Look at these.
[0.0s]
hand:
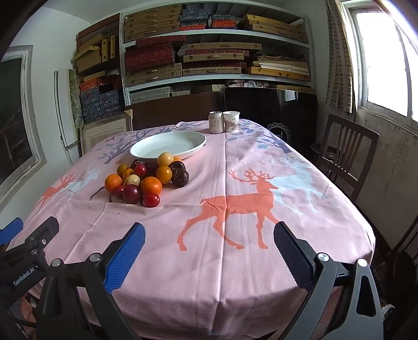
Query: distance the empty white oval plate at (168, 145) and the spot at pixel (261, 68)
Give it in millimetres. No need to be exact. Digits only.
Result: 1227
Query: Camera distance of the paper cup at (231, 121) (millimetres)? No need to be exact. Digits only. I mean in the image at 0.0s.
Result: 642
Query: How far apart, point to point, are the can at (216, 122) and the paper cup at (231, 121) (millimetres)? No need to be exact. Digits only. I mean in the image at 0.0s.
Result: 65
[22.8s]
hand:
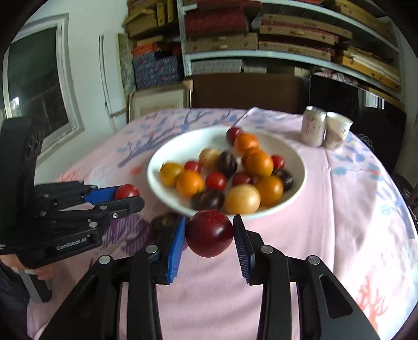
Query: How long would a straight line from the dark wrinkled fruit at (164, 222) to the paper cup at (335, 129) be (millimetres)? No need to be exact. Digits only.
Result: 401
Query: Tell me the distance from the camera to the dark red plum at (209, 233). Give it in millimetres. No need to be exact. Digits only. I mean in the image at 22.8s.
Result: 111
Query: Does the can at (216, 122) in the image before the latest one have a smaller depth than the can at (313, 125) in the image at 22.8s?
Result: no
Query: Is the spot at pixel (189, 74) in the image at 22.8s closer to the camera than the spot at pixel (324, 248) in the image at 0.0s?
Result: no
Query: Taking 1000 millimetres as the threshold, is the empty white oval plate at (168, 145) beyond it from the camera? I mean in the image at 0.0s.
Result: no
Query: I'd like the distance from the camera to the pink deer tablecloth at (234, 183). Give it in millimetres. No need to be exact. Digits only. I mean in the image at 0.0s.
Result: 346
